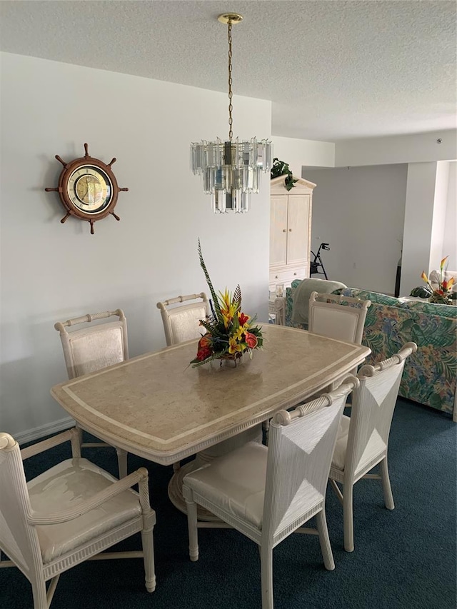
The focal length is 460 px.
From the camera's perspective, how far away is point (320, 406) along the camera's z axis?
5.63 feet

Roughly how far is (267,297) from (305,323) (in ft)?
1.64

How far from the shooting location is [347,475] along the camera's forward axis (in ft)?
7.12

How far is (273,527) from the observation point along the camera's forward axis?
1783 millimetres

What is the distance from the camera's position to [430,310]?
3.56 metres

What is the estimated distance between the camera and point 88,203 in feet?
10.5

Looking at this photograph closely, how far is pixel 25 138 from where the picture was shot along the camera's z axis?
2.93m

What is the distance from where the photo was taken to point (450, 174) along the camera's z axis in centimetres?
712

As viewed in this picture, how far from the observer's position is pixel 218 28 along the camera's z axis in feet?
7.90

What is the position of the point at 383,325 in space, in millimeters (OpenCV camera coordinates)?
(1297, 180, 3842)

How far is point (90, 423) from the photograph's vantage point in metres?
1.94

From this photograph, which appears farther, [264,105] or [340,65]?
[264,105]

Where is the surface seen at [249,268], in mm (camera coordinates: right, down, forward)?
(208, -360, 4520)

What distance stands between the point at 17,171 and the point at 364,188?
6707 mm

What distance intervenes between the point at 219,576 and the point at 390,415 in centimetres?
114

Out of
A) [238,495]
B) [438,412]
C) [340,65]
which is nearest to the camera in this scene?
[238,495]

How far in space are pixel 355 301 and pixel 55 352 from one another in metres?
2.40

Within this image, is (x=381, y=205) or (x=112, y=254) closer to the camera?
(x=112, y=254)

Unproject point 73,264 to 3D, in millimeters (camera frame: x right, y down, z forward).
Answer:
(-1106, -286, 3275)

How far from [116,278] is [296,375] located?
5.75 feet

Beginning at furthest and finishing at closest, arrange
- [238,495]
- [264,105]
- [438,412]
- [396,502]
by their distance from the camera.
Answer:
[264,105], [438,412], [396,502], [238,495]

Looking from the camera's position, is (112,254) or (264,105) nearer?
(112,254)

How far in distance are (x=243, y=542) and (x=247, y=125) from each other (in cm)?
346
